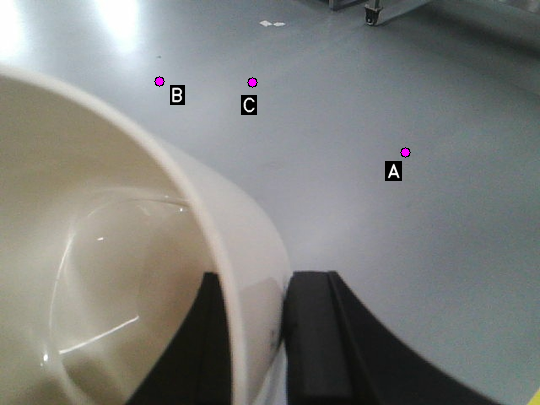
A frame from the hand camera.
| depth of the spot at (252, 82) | 6.1ft |
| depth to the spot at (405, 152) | 5.0ft |
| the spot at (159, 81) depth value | 6.2ft |
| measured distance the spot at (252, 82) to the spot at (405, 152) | 2.5ft |
